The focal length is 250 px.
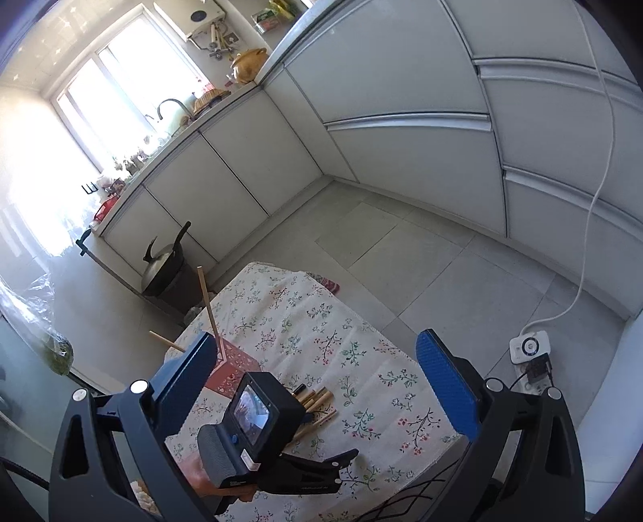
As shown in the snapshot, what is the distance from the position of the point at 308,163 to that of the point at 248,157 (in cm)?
35.5

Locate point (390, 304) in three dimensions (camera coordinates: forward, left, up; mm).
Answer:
(704, -212, -114)

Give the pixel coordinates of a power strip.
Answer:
(531, 349)

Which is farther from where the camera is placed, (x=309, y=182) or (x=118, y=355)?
(x=309, y=182)

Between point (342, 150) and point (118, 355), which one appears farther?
point (342, 150)

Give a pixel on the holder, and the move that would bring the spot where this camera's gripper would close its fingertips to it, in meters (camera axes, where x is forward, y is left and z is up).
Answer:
(231, 368), offset (0.226, 0.138, -0.126)

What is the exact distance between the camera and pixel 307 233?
1240mm

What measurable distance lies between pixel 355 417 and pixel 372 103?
0.726 m

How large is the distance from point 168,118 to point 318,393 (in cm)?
171.5

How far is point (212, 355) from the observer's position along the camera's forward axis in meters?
0.101

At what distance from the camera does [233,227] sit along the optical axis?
1.341 metres

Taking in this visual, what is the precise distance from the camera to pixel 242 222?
1.351m

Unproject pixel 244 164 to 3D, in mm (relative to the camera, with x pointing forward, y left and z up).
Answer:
(1208, 391, 540)

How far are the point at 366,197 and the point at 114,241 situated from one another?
4.597 feet

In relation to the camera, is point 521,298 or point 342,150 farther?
point 342,150

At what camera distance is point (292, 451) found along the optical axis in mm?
290

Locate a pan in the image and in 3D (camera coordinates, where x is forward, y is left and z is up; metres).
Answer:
[165,269], at (0.978, 0.694, -0.017)

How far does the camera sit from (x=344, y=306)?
448 mm

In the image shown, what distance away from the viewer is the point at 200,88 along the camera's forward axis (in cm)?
131.1

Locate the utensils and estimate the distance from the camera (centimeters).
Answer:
(318, 404), 32.5 centimeters

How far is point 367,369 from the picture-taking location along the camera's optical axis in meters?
0.326
